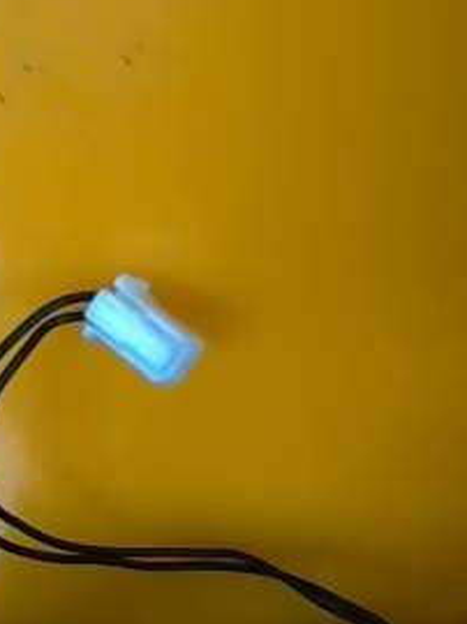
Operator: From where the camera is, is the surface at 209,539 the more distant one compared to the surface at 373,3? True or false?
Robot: True
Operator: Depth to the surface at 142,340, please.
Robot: Estimated at 0.07 m.
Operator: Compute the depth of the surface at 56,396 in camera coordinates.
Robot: Maybe 0.08 m.
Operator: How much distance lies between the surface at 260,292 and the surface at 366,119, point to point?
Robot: Straight line: 0.02 m.
